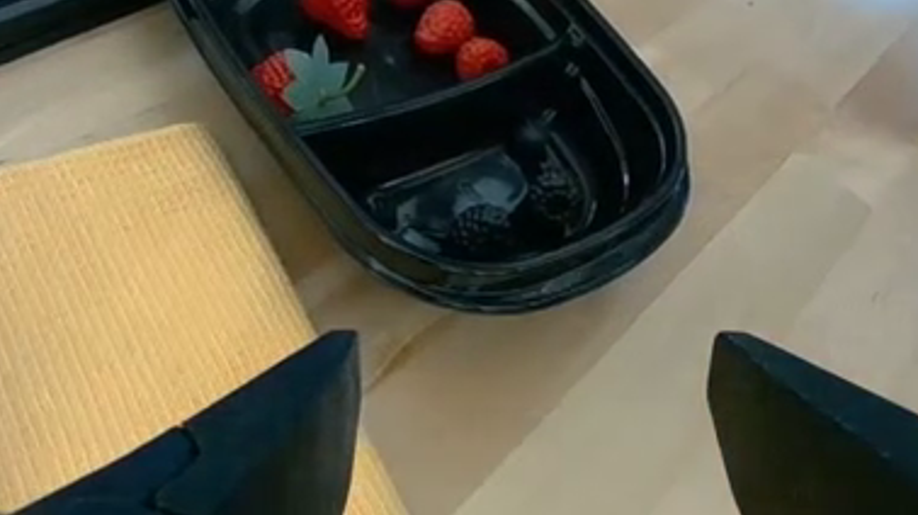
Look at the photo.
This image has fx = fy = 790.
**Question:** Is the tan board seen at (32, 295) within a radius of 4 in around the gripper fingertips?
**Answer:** No.

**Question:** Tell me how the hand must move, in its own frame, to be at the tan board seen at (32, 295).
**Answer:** Left 5.1 in; down 1.5 in; forward 4.2 in.

